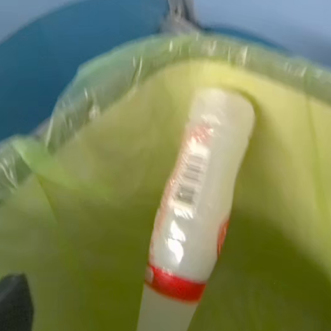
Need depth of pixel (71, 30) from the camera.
26 in
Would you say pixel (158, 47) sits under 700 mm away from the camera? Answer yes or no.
yes
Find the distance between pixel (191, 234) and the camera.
13 in
